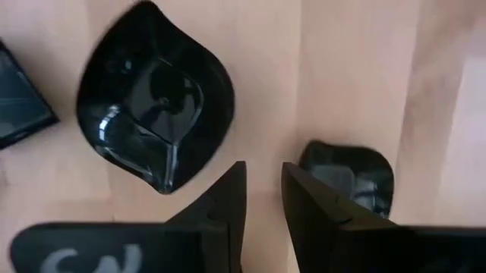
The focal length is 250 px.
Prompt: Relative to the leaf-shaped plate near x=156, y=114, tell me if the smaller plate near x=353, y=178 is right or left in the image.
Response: right

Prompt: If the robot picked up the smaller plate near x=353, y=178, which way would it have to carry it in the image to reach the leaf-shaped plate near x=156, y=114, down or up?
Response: up

